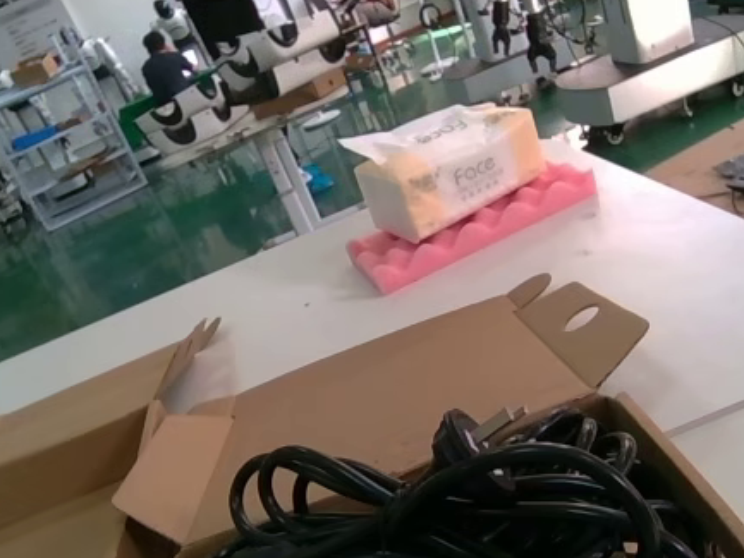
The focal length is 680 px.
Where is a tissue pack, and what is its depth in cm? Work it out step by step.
Pixel: (444, 167)
Edges: (365, 196), (539, 142)
Size in pixels = sqrt((539 - 365)^2 + (196 - 142)^2) = 182 px
True size ≈ 16.9 cm
Distance = focal length * true size / size in pixels = 680 * 16.9 / 182 = 63.1 cm
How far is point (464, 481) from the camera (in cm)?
24.8
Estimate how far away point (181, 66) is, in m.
4.47
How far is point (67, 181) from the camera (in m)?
5.13
